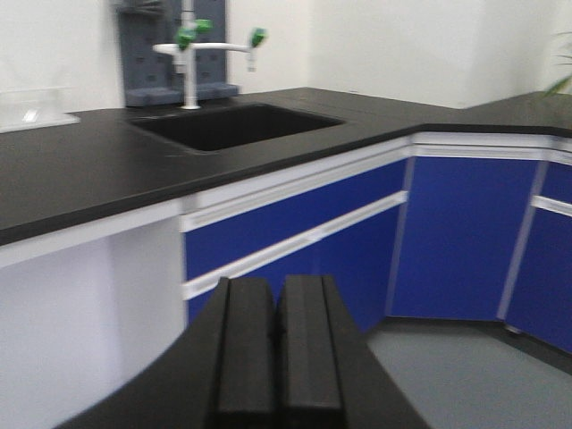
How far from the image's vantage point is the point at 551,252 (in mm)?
1345

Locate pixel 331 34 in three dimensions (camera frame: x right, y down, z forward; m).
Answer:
(0.218, -0.634, 1.767)

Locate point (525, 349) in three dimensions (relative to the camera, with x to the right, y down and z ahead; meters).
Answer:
(0.840, 0.525, 1.498)

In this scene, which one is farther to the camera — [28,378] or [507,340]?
[507,340]

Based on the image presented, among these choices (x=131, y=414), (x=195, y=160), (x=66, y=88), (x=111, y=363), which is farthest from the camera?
(x=66, y=88)

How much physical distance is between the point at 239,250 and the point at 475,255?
2.875 ft

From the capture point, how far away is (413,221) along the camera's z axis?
4.569ft

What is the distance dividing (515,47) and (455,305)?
0.941 metres

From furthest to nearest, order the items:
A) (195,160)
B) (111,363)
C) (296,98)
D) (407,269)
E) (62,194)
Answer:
(296,98), (407,269), (111,363), (195,160), (62,194)

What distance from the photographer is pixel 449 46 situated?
144.3 centimetres

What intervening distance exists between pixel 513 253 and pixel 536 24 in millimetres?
882

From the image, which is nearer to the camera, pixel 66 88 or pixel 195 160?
pixel 195 160

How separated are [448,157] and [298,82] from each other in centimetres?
78.6

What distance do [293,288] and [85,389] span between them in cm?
112.4

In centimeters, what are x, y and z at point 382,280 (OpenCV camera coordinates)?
(34.0, 27.9, 142.1)

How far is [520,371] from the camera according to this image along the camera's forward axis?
1.398 metres

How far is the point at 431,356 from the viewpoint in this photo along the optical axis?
144.1 cm

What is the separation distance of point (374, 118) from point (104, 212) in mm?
876

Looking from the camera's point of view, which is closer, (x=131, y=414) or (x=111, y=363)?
(x=131, y=414)

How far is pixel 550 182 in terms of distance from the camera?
1308mm

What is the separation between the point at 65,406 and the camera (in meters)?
1.020

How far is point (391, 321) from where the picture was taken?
1.598m

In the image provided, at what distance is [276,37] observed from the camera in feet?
5.624
